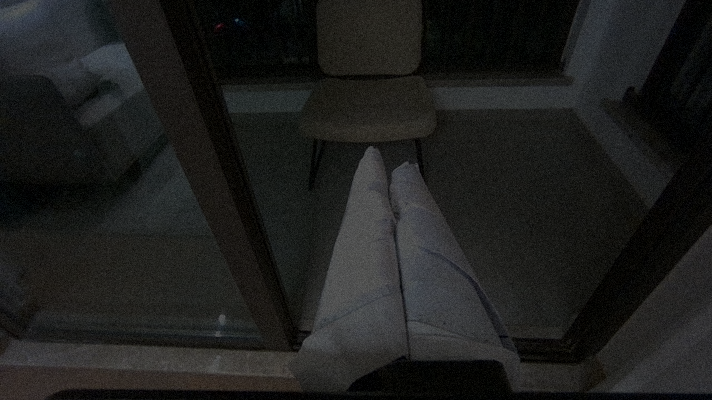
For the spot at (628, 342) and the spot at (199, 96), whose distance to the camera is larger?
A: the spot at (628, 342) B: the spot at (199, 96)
A
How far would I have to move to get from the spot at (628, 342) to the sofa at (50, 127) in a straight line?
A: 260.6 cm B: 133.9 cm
B
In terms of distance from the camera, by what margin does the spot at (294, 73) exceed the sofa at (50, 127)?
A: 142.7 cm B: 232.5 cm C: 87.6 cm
A
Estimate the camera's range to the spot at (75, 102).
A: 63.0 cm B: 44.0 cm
A
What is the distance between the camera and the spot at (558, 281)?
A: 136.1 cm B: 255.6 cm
A
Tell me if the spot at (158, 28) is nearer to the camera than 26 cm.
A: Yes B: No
B
